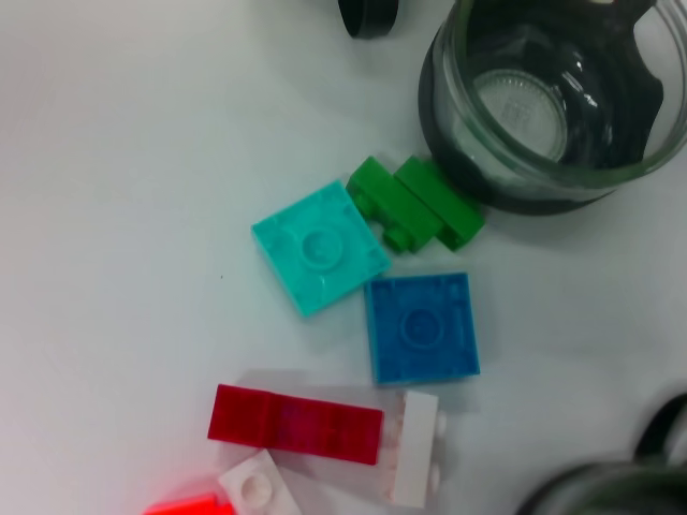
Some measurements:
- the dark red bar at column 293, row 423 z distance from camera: 18 centimeters
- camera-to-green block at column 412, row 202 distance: 20 centimeters
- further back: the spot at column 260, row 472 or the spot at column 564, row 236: the spot at column 564, row 236
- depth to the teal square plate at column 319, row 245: 20 centimeters
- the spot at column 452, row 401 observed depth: 20 centimeters
